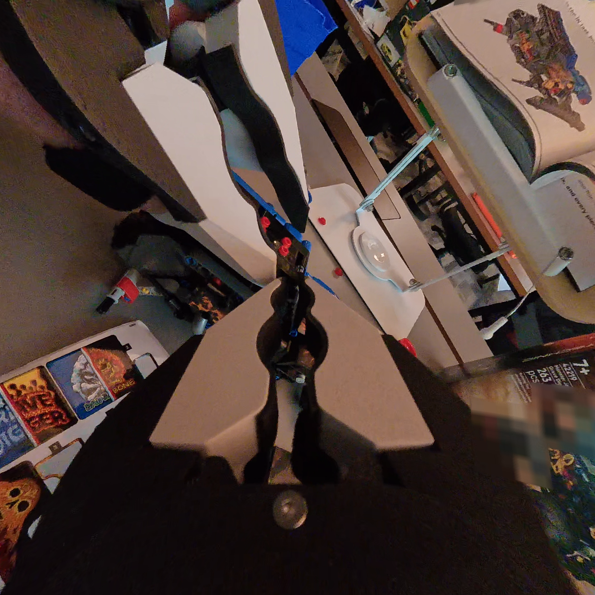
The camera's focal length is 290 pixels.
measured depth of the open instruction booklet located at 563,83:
10.1 inches
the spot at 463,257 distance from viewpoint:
85.4 inches
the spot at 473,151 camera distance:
10.9 inches
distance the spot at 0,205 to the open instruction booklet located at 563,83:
16.4 inches
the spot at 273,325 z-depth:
4.0 inches
